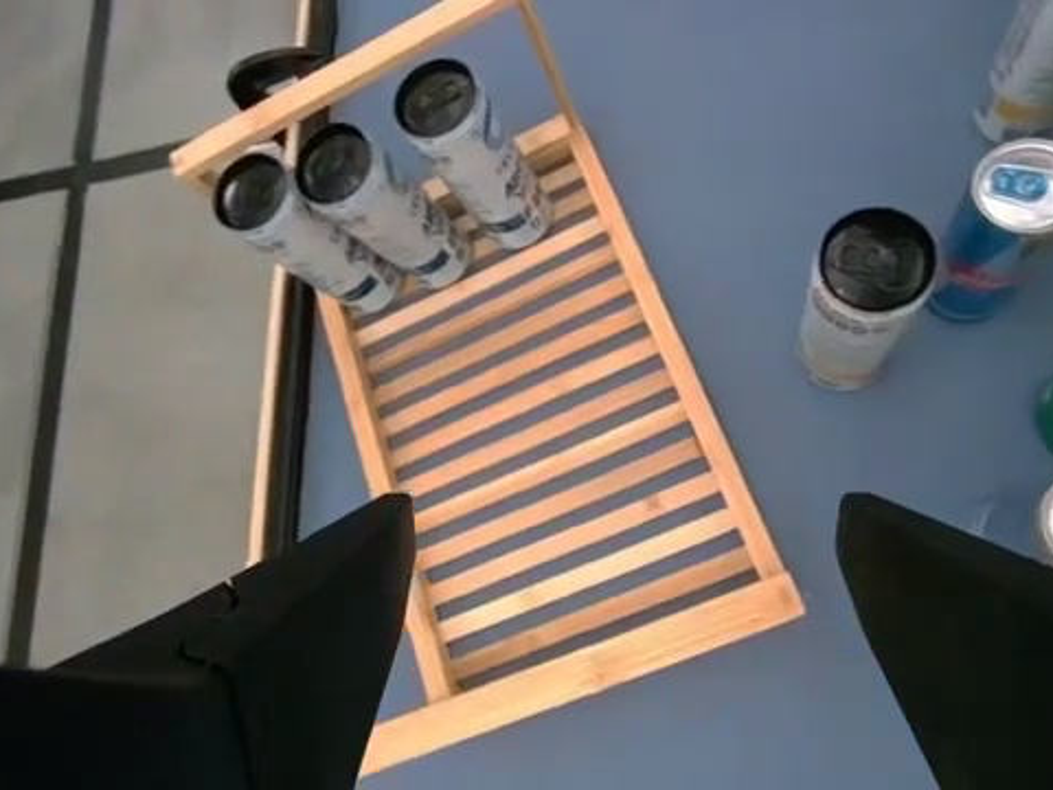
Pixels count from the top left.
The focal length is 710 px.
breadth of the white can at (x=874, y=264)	5.2 cm.
